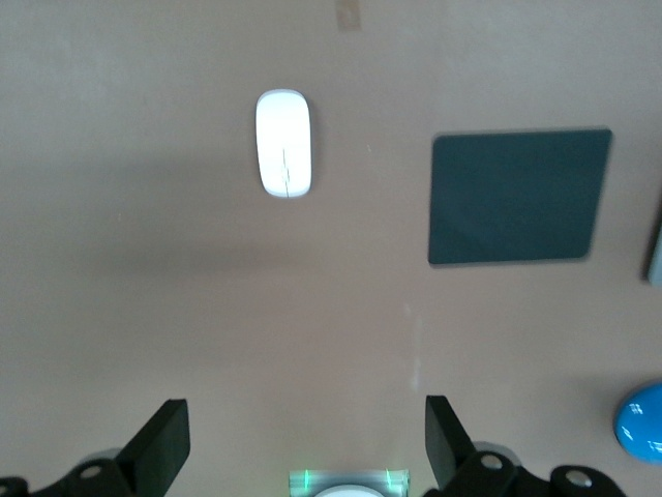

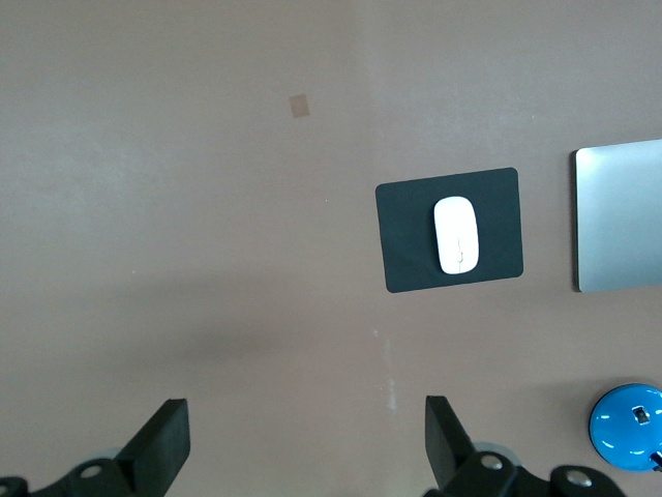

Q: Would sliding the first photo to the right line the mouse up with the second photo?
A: yes
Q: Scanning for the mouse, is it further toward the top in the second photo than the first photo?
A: no
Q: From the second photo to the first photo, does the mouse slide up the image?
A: yes
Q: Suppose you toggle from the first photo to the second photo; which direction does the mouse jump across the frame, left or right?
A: right
